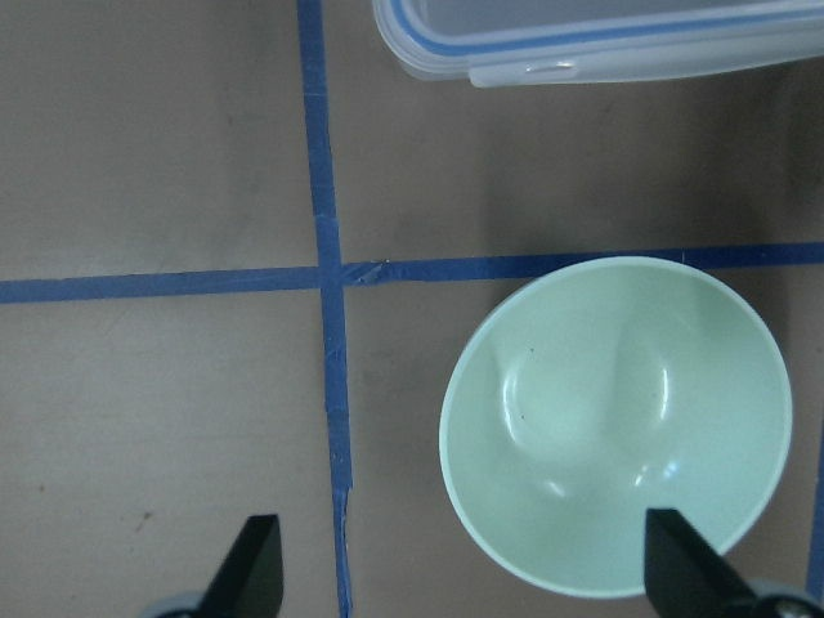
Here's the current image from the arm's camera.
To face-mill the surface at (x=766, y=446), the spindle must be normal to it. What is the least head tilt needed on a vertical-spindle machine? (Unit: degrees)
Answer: 63°
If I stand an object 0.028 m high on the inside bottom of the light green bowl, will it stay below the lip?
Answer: yes
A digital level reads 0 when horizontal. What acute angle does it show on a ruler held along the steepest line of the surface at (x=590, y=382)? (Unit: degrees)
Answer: 4°
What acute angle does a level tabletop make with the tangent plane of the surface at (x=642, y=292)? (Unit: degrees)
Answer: 62°
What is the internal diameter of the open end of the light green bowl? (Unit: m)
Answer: 0.129 m
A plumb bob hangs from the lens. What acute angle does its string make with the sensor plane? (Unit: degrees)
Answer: 79°
